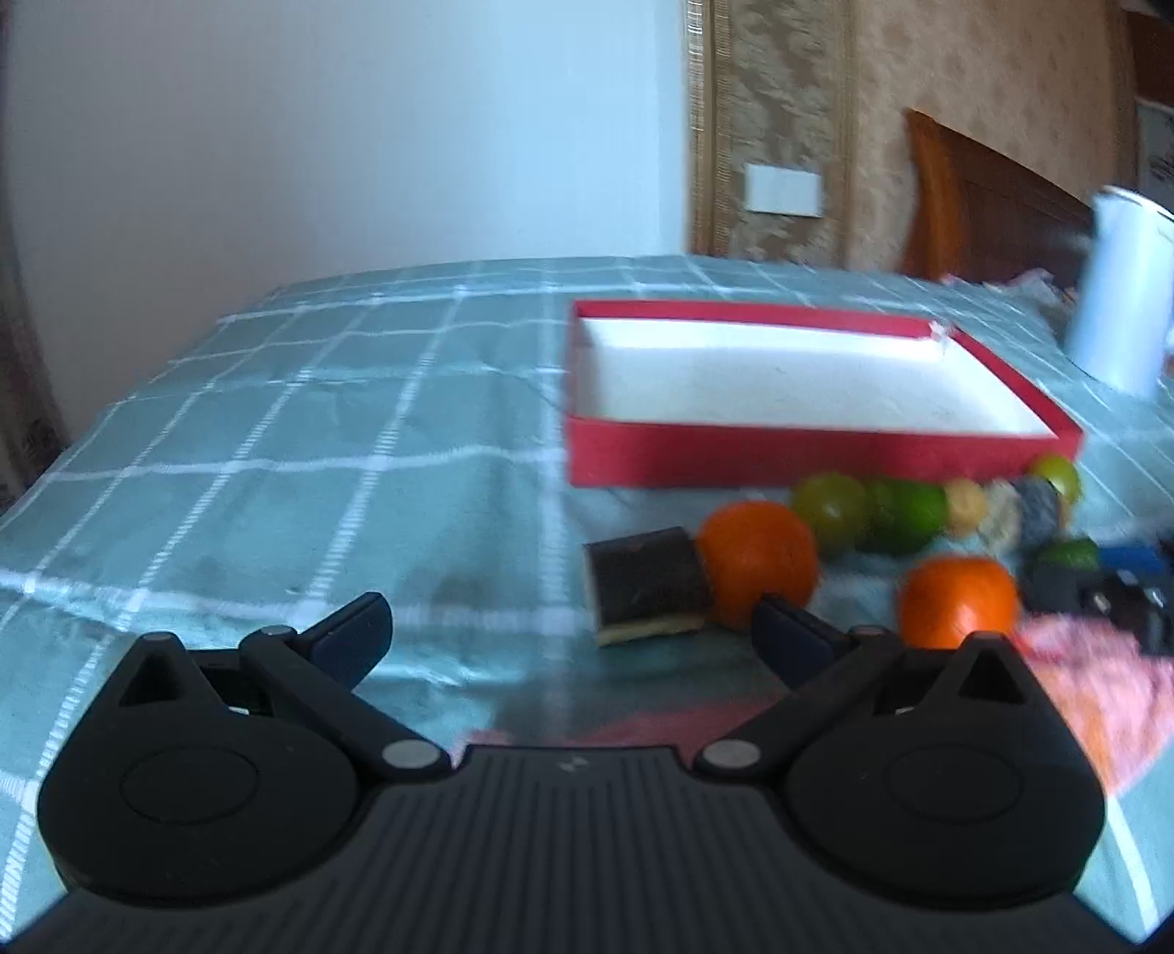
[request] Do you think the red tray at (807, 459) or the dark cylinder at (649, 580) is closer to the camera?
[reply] The dark cylinder is closer to the camera.
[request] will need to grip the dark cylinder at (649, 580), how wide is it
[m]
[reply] Best guess: 0.03 metres.
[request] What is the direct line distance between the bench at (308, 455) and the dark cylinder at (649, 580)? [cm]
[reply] Close to 21 centimetres.
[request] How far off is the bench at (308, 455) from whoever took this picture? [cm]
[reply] It's roughly 27 centimetres from the lens.
